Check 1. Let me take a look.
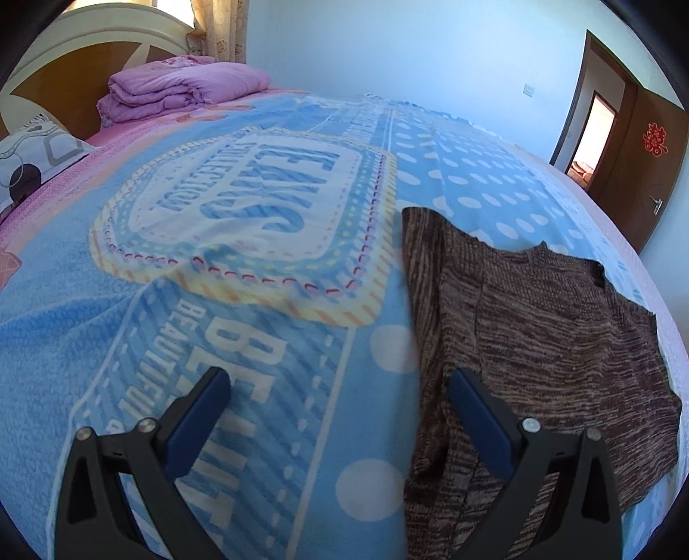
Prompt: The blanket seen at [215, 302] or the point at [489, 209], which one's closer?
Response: the blanket seen at [215, 302]

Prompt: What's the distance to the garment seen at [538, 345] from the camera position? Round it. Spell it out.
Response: fourteen centimetres

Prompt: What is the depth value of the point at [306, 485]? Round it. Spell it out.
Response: eight centimetres

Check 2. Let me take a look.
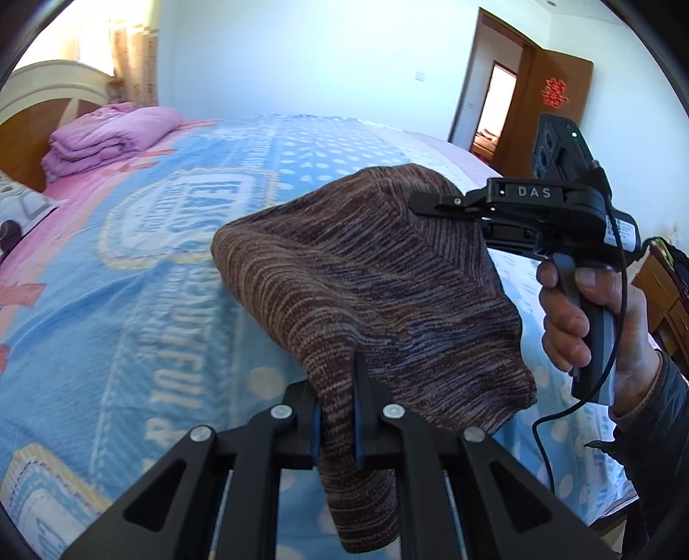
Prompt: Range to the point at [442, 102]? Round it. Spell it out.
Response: one hundred seventy-seven centimetres

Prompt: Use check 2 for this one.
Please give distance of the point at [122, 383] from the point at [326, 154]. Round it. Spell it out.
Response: sixty-six centimetres

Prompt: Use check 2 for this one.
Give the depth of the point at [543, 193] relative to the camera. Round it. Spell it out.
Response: ten centimetres

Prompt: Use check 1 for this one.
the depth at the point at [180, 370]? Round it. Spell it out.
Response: eleven centimetres

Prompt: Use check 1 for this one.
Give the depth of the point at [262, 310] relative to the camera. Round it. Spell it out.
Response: thirteen centimetres

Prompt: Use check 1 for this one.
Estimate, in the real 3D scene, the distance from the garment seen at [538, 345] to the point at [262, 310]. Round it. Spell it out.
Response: eighteen centimetres

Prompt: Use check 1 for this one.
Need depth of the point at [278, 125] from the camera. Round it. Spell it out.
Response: thirty-seven centimetres

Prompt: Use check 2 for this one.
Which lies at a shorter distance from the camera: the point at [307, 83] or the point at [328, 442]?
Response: the point at [328, 442]

